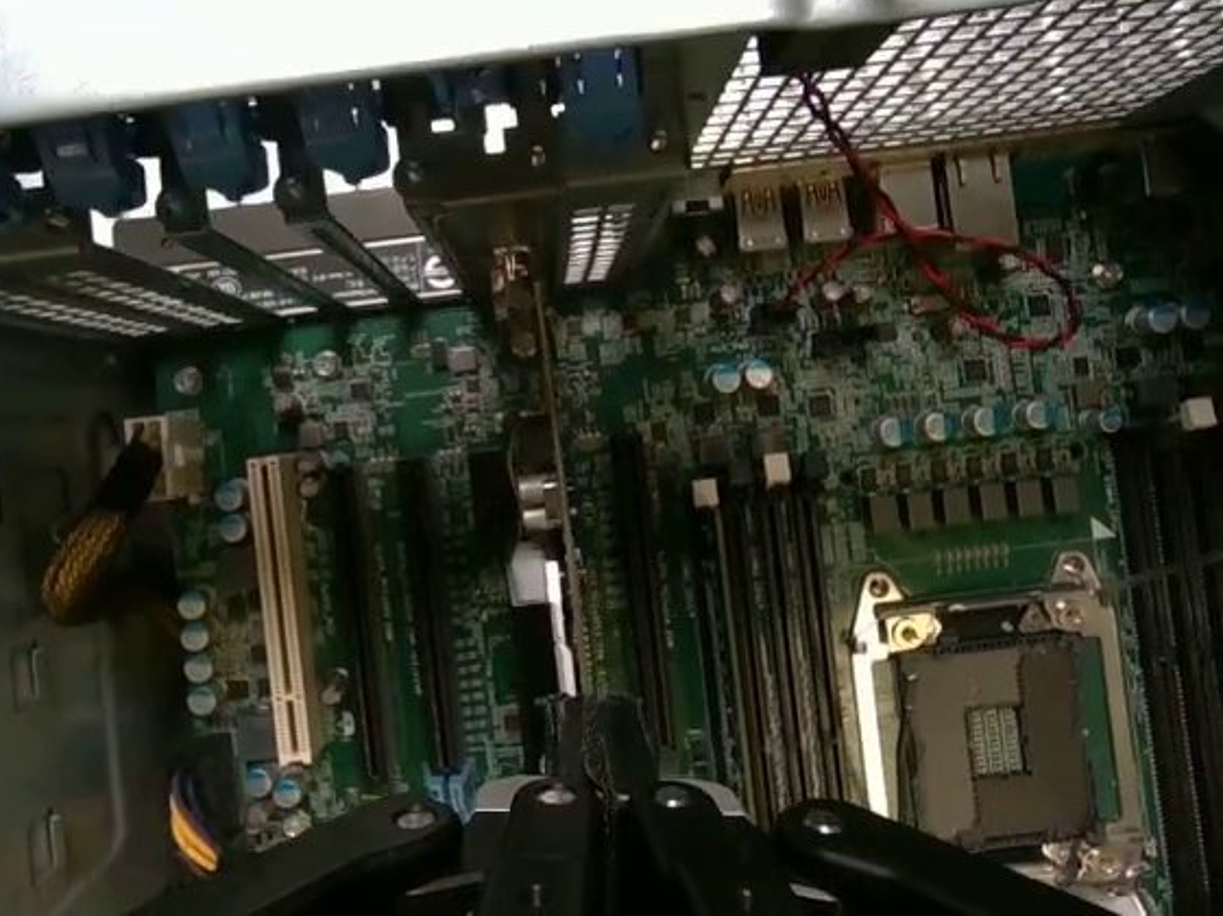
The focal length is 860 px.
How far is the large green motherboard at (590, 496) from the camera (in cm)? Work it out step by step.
Actual size ≈ 27.4 cm
Edges: (208, 470), (1149, 536)
Size in the image = √((1149 - 208)² + (536 - 470)²) = 943 px
Distance from the camera = focal length × actual size / size in the image = 860 × 27.4 / 943 = 25.0 cm
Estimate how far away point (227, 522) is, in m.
0.247
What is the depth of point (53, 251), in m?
0.145
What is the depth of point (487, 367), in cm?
25.3
